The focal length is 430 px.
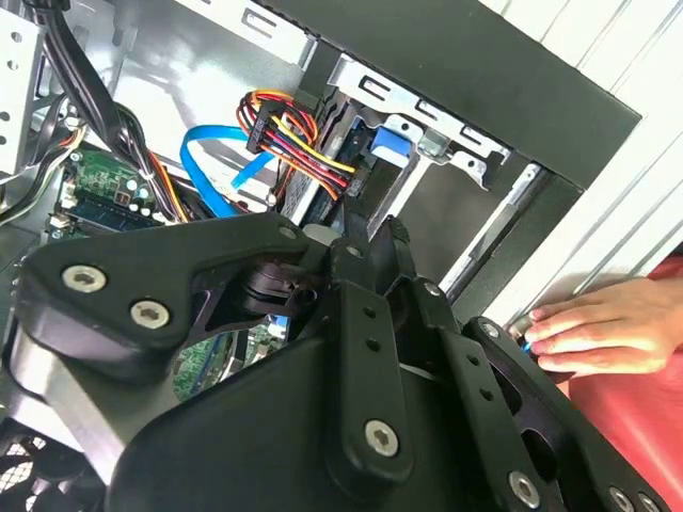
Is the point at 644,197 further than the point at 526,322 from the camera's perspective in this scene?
No

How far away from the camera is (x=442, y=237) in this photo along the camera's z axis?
0.856 feet

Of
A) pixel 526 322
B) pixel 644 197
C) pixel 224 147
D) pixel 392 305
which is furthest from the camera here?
pixel 526 322

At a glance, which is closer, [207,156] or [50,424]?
[50,424]

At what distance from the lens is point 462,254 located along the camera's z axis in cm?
20.4

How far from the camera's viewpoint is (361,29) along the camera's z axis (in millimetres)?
147

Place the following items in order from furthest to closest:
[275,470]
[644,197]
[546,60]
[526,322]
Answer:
1. [526,322]
2. [644,197]
3. [546,60]
4. [275,470]

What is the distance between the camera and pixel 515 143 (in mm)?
172

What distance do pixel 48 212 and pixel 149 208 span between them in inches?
3.52

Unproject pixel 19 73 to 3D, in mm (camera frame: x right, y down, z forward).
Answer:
(-116, -66, 152)

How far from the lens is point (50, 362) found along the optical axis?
0.215 ft

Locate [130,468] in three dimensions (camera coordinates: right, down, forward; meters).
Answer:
(-0.026, 0.027, 0.052)

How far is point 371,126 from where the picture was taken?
180 mm

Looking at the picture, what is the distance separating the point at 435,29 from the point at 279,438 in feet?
0.473

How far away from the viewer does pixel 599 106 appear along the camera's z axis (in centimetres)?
16.7

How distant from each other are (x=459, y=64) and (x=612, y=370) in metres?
0.370

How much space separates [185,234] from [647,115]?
40.7 cm

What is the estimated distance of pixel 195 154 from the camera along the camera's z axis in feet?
1.103

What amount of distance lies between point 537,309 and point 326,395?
16.70 inches

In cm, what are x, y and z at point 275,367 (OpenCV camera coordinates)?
(-1.1, 2.0, 7.6)

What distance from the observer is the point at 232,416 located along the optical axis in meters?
0.063

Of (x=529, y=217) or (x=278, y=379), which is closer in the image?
(x=278, y=379)

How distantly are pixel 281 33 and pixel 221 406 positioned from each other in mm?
131
